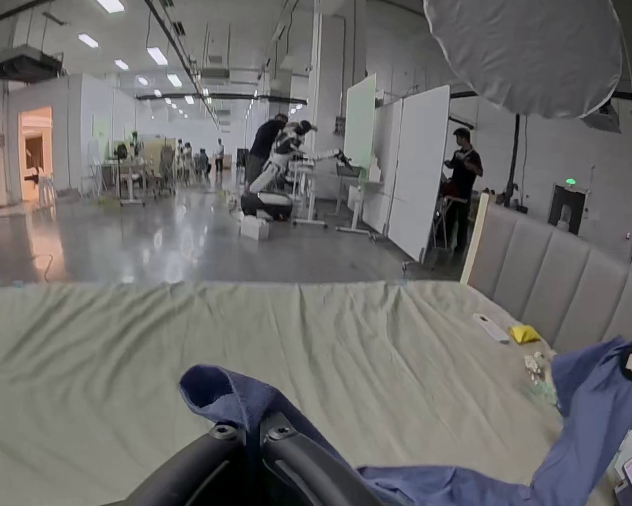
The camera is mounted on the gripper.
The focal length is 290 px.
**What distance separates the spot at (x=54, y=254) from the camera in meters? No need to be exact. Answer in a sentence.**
Relative to the camera, the spot at (x=54, y=254) sits at a depth of 2.1 meters.

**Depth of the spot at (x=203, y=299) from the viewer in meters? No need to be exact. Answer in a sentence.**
From where the picture was taken, the spot at (x=203, y=299) is about 0.8 meters away.

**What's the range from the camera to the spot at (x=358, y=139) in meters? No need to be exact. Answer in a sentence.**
The spot at (x=358, y=139) has a depth from the camera of 4.1 meters.

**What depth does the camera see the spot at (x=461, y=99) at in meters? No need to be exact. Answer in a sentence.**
The z-distance from the camera to the spot at (x=461, y=99) is 7.7 meters.

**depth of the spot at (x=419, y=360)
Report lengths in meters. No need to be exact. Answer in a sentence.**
The range from the camera to the spot at (x=419, y=360) is 0.6 meters.

